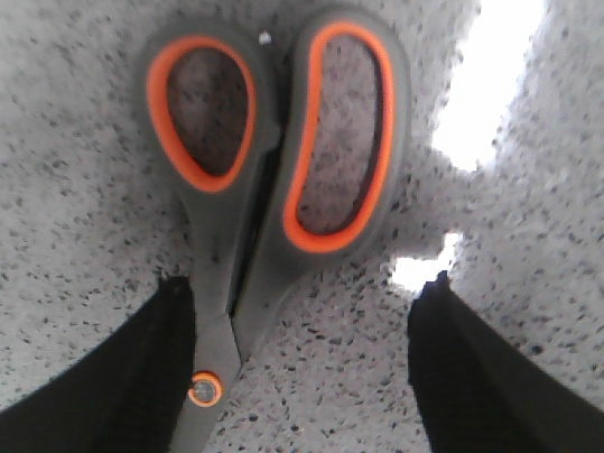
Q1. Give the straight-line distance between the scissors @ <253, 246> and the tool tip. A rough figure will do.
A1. The gap is 5 cm.

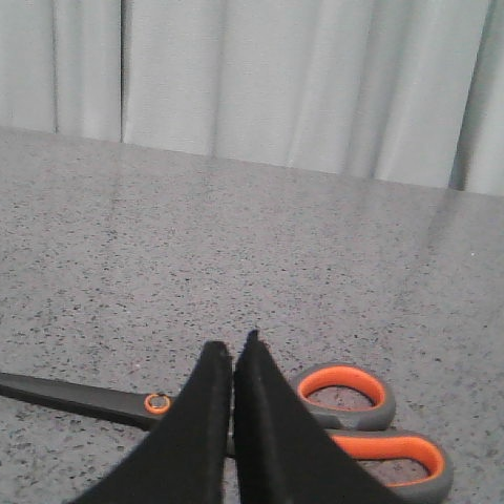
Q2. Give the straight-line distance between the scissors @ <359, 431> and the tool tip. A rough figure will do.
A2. The gap is 13 cm.

